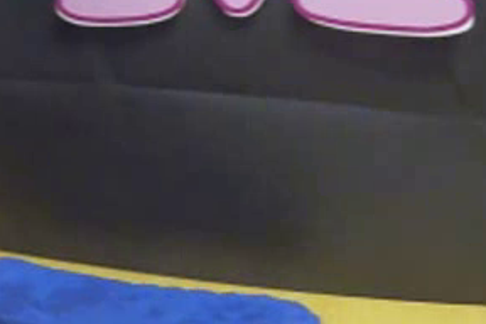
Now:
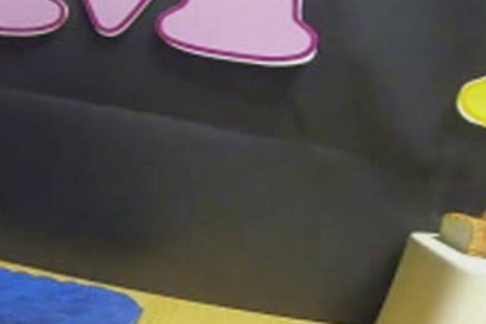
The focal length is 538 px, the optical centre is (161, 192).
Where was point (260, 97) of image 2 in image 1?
[418, 72]
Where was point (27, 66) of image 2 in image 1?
[146, 60]
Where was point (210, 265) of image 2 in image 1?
[379, 260]
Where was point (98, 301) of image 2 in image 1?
[272, 315]
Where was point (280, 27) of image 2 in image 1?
out of view
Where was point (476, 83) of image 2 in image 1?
out of view
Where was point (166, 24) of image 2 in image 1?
out of view
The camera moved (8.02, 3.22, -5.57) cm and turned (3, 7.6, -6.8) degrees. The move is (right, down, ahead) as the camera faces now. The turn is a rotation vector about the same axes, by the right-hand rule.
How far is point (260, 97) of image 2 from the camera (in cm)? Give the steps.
Match in image 1: (418, 72)
Lens distortion: too large to triangulate
Estimated depth ≈ 50.1 cm
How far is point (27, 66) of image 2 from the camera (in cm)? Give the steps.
Match in image 1: (146, 60)
Lens distortion: too large to triangulate
Estimated depth ≈ 54.5 cm
